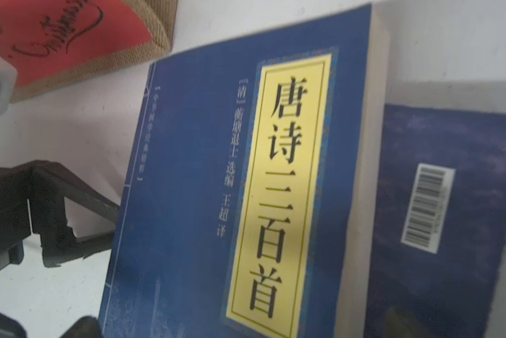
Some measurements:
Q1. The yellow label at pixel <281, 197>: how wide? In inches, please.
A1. About 1.0 inches

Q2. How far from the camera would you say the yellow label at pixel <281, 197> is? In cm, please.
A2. About 11.6 centimetres

